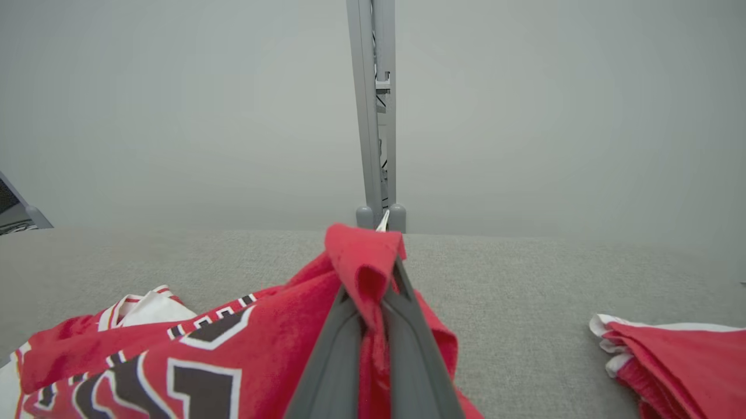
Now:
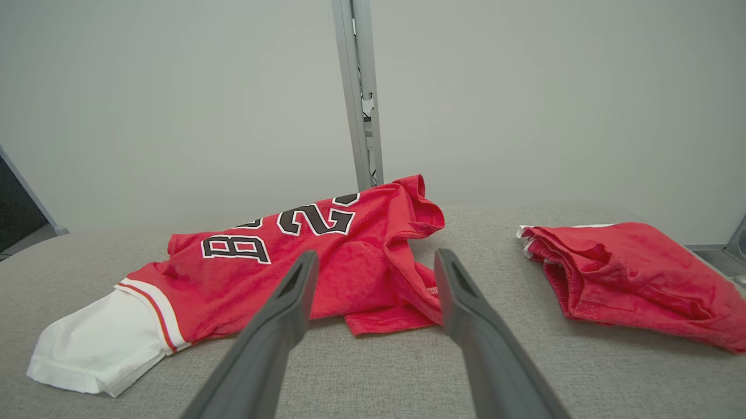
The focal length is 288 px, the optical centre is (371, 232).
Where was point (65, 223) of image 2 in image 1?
[40, 206]
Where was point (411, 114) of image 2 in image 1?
[438, 102]
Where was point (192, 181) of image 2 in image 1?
[169, 165]
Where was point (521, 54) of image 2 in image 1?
[594, 33]
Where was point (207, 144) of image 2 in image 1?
[184, 124]
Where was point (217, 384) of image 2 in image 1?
on the gripper
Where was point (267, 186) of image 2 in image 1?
[257, 177]
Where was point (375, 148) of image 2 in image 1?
[388, 137]
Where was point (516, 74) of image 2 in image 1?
[582, 59]
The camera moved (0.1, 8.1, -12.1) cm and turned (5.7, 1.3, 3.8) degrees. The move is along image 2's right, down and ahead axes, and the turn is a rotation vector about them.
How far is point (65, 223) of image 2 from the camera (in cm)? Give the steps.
Match in image 1: (40, 206)
Lens distortion: too large to triangulate
Depth by eye ≈ 86.8 cm
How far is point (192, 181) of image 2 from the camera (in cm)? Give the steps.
Match in image 1: (169, 165)
Lens distortion: small
Corrected for the turn = (169, 165) rotated by (-5.7, -1.3, -3.8) degrees = (159, 207)
Parallax in x = 159 - 192 = -33 px
Pixels from centre = 159 - 371 = -212 px
Depth = (focal length × move right - pixels from centre × move ahead) / parallax = (288 × 0.1 - (-212) × (-12.1)) / (-33) = (28.8 - 2565.2) / (-33) = -2536.4 / (-33) = 76.9 cm
